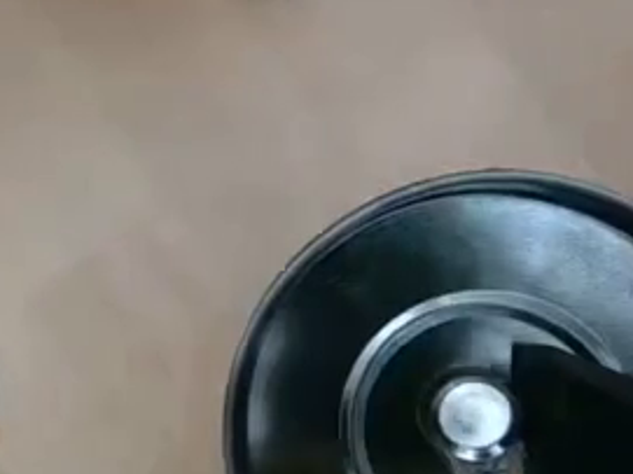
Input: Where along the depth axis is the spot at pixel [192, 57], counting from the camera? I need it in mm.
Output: 202
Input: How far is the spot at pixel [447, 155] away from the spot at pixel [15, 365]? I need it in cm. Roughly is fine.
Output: 13
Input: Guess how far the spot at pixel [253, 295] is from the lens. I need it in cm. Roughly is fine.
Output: 20
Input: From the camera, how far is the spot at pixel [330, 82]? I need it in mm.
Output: 199
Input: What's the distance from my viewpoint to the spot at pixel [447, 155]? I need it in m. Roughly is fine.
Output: 0.20
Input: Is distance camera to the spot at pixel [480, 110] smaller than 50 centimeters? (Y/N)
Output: Y.
